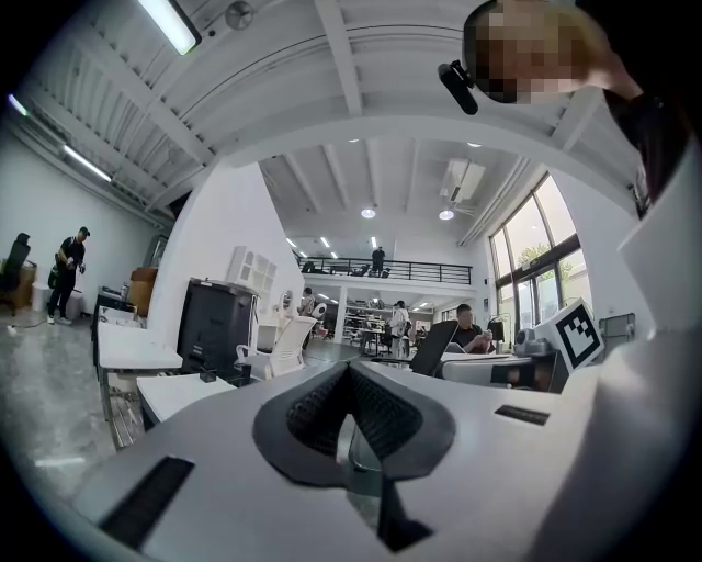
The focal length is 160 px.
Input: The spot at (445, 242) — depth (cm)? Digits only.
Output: 660
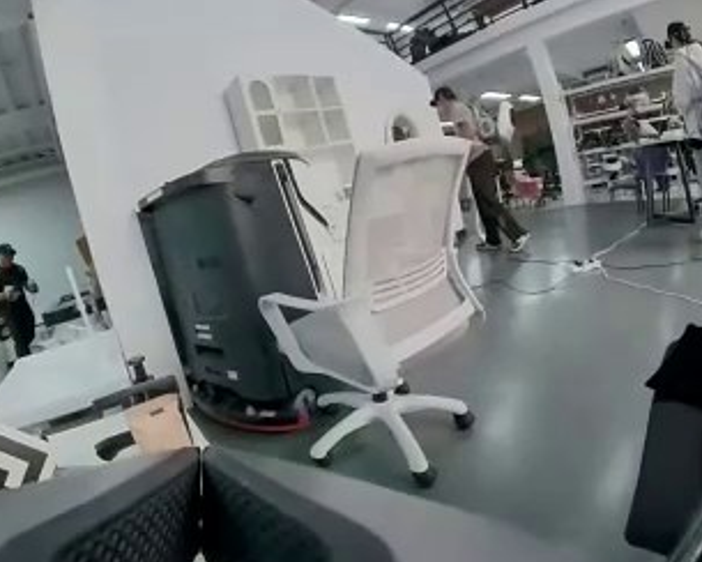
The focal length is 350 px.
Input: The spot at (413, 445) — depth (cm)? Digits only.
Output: 102
